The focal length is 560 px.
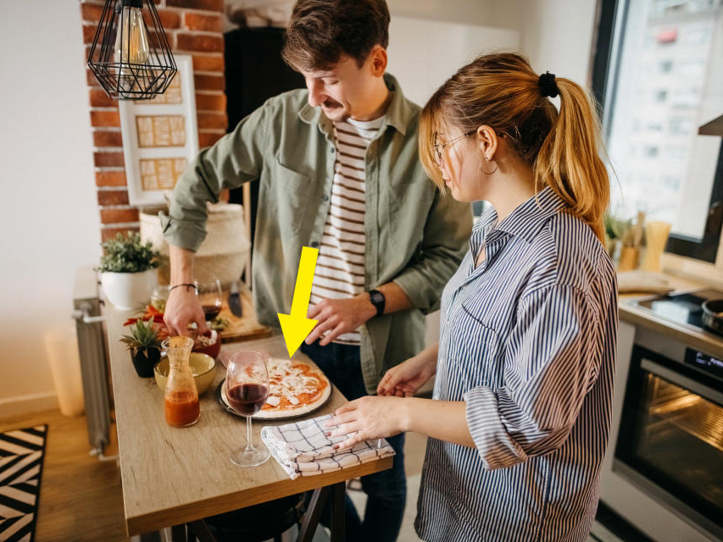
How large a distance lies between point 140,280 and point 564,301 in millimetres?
1494

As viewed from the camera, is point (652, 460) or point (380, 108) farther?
point (652, 460)

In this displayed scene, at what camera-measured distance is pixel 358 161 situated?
153 centimetres

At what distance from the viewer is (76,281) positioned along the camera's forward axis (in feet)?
7.47

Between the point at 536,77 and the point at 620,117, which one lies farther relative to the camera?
the point at 620,117

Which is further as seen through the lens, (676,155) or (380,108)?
(676,155)

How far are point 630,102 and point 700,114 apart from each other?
408 millimetres

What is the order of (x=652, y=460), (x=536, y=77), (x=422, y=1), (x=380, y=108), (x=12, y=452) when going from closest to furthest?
(x=536, y=77) < (x=380, y=108) < (x=652, y=460) < (x=12, y=452) < (x=422, y=1)

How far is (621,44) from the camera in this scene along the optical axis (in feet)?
8.56

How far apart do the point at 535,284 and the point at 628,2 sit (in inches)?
90.9

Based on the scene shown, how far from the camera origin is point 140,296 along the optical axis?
1903 millimetres

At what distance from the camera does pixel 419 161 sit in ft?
5.01

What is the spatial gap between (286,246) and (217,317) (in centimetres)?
44

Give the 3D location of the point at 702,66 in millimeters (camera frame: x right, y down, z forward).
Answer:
(1393, -837, 2287)

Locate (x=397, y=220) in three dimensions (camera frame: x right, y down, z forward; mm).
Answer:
(99, -138, 1522)

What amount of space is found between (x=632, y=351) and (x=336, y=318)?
3.95 feet

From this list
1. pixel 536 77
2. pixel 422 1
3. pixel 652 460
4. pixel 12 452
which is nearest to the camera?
pixel 536 77

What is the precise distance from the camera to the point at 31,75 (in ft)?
7.79

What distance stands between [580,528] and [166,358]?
3.15 ft

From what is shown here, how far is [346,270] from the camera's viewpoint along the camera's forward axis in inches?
60.4

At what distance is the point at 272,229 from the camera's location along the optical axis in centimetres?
162

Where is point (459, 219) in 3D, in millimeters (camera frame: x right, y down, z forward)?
(275, -143, 1558)

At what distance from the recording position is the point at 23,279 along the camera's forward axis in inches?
101
